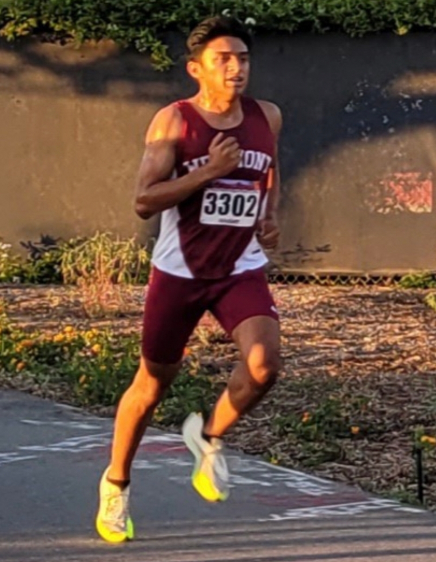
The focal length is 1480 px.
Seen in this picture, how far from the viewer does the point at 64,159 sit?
43.8ft

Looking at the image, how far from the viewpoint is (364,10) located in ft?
41.7

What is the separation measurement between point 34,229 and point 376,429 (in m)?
6.47

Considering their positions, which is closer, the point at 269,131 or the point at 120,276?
the point at 269,131

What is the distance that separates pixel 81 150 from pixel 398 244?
295 centimetres

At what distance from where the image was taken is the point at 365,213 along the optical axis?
13055mm

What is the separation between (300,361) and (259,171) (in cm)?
378

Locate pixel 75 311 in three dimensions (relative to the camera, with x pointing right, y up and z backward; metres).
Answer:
(-1.08, -0.23, -11.26)

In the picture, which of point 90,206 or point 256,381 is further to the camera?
point 90,206

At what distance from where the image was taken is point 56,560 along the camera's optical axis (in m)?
5.37

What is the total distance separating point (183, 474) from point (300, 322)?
4.09 metres

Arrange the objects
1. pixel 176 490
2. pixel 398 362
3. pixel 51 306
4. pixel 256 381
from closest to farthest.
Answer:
pixel 256 381, pixel 176 490, pixel 398 362, pixel 51 306

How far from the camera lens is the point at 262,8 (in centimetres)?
1267

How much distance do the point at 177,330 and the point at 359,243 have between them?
305 inches

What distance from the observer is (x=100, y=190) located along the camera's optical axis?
43.7ft

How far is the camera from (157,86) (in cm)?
1305

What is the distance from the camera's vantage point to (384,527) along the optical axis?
5796 millimetres

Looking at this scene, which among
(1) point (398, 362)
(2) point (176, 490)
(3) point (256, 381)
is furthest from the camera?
(1) point (398, 362)

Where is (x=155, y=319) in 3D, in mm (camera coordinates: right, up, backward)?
(-232, -143, -5473)

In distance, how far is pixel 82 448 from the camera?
7.26 m

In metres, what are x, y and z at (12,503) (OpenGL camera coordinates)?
(-0.86, -0.93, -6.21)

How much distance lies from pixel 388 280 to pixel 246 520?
735 centimetres
